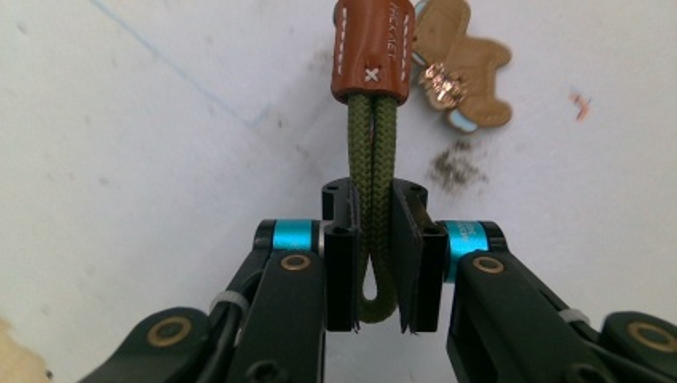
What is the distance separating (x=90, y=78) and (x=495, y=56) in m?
0.182

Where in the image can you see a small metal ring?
(441,82)

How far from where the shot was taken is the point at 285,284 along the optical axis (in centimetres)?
6.1

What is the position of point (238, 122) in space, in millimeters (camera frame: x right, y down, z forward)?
(-44, -30, 151)

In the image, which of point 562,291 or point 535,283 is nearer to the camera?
point 535,283

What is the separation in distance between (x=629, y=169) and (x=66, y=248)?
9.40 inches

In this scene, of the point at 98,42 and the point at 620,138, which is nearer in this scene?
the point at 620,138

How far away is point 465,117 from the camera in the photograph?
0.138 meters

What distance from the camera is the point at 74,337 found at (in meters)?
0.149

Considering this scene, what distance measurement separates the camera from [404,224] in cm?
8.0

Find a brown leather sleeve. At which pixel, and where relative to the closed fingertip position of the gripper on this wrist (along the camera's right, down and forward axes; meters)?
[372, 50], offset (-0.001, -0.044, -0.024)

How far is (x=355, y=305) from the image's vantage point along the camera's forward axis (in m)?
0.075

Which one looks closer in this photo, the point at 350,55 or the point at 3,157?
the point at 350,55

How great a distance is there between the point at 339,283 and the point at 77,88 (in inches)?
6.50

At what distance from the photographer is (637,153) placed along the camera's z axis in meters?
0.134

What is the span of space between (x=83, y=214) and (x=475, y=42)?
7.30 inches

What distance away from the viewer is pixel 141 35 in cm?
16.0

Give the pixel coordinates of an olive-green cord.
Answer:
[372, 208]

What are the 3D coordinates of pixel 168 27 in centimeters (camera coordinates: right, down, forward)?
(-7.9, -7.6, 15.9)

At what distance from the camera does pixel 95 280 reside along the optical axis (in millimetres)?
151

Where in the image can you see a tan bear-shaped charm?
(467, 67)
